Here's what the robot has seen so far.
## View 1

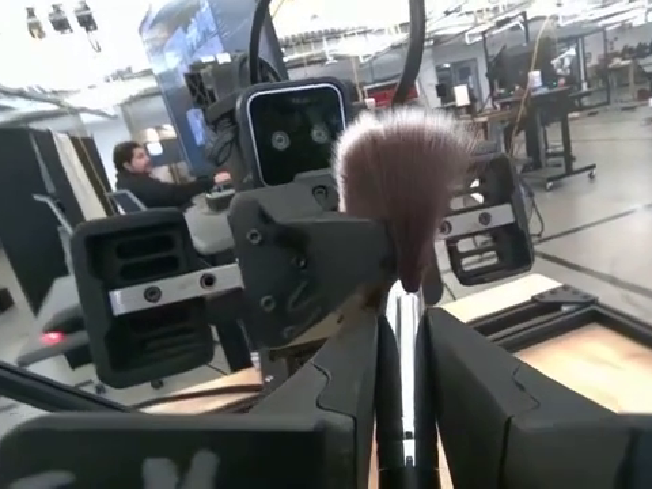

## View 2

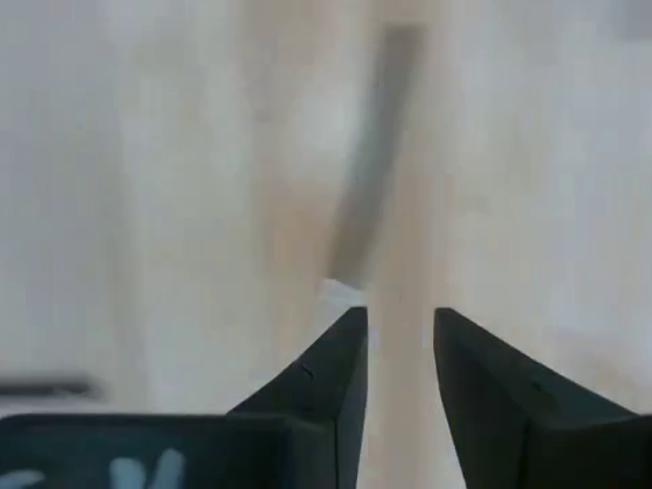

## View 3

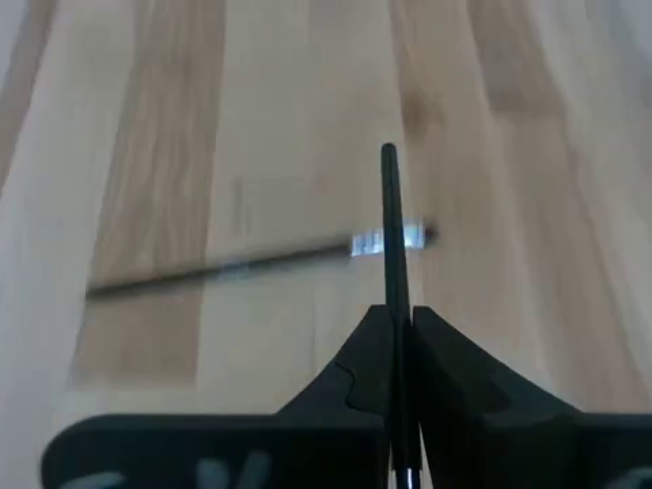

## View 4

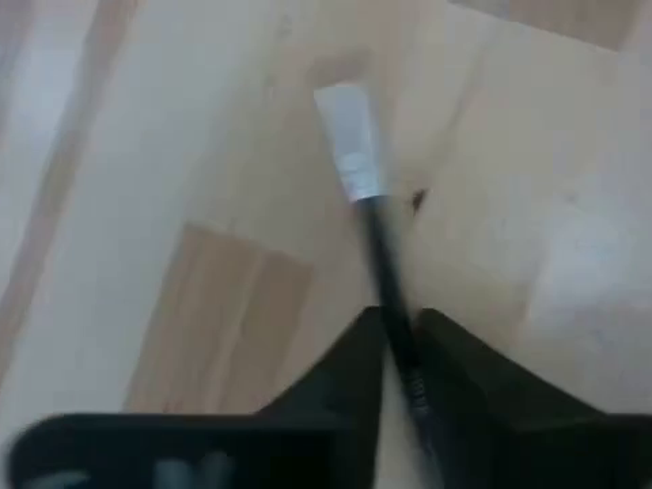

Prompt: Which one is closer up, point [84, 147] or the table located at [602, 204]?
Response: The table located at [602, 204].

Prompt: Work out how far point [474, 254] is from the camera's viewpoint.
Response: 0.093 m.

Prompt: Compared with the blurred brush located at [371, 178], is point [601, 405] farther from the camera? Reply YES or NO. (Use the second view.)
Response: NO.

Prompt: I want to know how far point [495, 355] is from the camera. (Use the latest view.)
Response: 0.076 m.

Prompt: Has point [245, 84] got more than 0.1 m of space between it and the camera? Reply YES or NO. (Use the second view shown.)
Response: YES.

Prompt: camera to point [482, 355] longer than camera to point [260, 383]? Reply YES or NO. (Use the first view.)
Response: NO.

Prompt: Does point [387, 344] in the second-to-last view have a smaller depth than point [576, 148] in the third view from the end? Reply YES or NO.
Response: YES.

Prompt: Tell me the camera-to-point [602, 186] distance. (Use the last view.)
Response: 0.089 m.

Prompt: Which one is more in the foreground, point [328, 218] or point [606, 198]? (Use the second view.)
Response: Point [328, 218].

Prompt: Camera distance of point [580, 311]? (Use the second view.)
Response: 0.221 m.

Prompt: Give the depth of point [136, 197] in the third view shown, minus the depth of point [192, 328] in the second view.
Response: 0.027 m.

